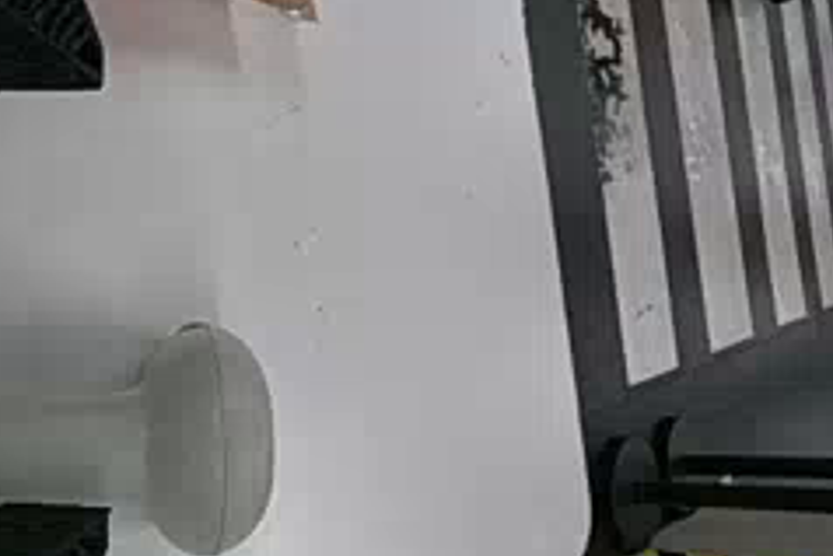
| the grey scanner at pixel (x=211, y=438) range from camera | 19.6 cm |
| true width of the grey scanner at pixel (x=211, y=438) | 3.3 cm |
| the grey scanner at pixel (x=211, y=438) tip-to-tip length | 6.3 cm |
